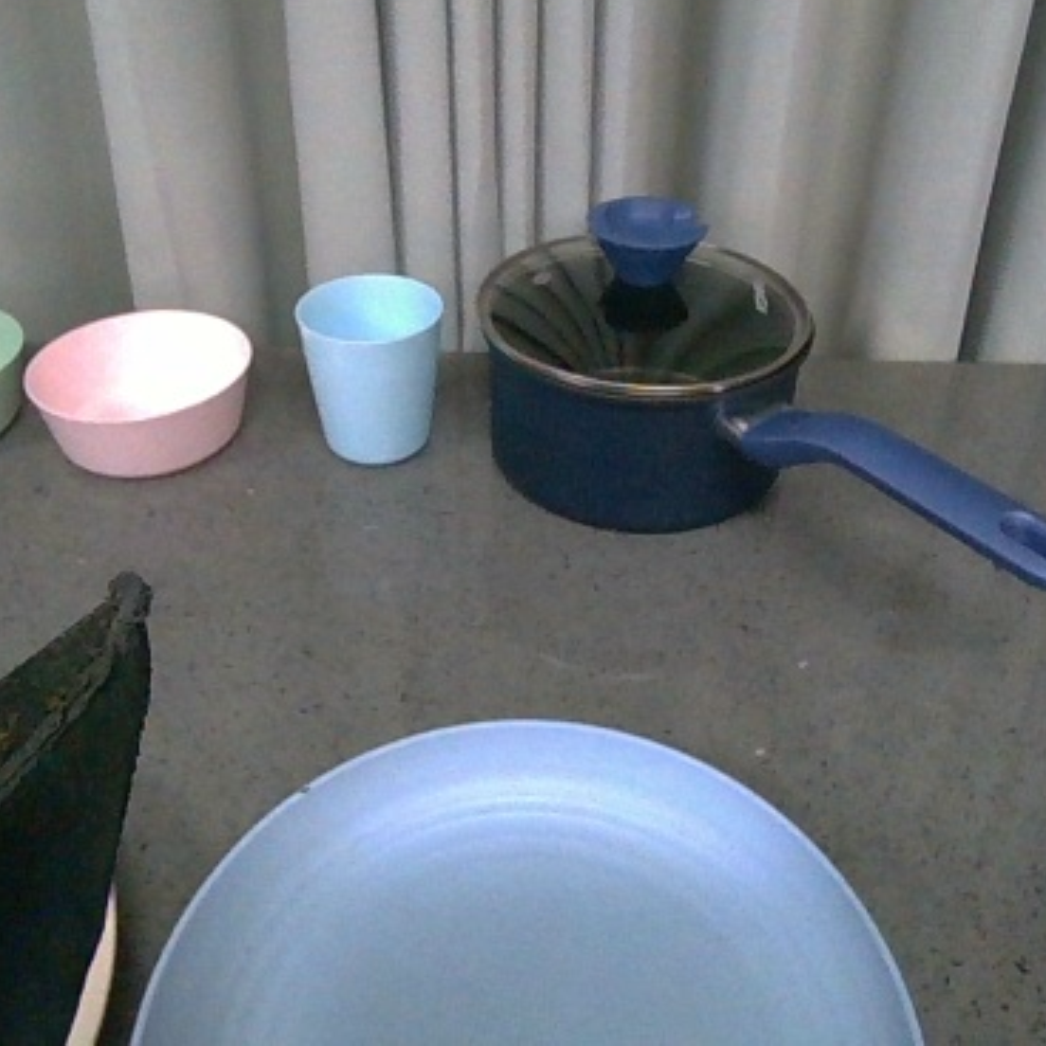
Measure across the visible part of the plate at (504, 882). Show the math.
True span: about 20.5 cm
Opposite edges: (206, 883), (845, 883)
Span in the image = 845 - 206 = 639 px
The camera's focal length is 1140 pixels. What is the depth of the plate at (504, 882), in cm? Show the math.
Depth = focal length * true span / span in the image = 1140 * 20.5 / 639 = 36.6 cm
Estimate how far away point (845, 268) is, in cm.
72.9
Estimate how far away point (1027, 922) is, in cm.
38.0
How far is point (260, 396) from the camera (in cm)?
67.0
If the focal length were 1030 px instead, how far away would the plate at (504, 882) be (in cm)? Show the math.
Depth = focal length * true span / span in the image = 1030 * 20.5 / 639 = 33.0 cm
